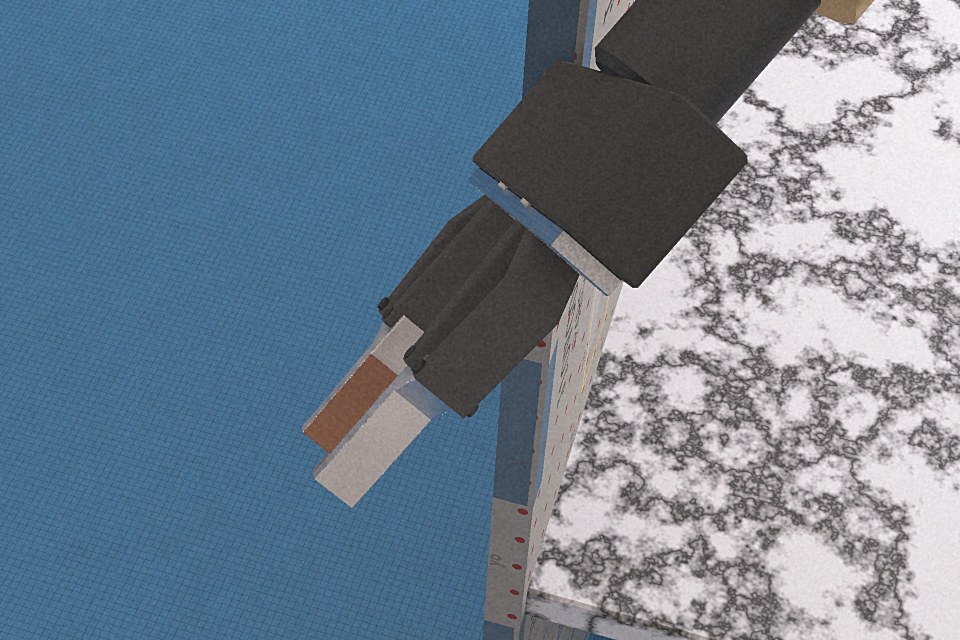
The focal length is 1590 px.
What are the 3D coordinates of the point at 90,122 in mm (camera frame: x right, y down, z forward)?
(-560, -284, 2291)

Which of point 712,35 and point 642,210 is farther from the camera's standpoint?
point 712,35

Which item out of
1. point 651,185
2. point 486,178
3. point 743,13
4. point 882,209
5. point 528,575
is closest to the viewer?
point 651,185

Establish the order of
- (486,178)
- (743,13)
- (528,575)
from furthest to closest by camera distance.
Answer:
(528,575), (486,178), (743,13)

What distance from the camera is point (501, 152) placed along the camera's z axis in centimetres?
50.8

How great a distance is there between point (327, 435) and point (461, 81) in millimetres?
1911

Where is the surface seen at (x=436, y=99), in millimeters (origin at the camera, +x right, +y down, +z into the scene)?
(-64, -325, 2343)

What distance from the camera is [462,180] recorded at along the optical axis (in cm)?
224.4

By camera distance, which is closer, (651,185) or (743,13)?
(651,185)

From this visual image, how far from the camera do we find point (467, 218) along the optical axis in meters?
0.510

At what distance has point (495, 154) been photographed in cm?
51.2

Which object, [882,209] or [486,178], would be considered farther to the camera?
[882,209]

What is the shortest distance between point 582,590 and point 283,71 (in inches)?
64.79

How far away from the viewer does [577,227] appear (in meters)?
0.404

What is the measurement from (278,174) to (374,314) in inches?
11.32

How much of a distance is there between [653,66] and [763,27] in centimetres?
3.4

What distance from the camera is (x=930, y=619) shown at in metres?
0.841

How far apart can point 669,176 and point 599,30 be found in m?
0.170

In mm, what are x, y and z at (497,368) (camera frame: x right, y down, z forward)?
(5, 13, 433)

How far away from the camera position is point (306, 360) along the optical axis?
6.689 feet

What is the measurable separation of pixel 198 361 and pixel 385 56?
61.9cm

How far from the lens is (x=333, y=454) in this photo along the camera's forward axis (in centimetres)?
45.5

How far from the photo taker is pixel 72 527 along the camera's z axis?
1.875 meters
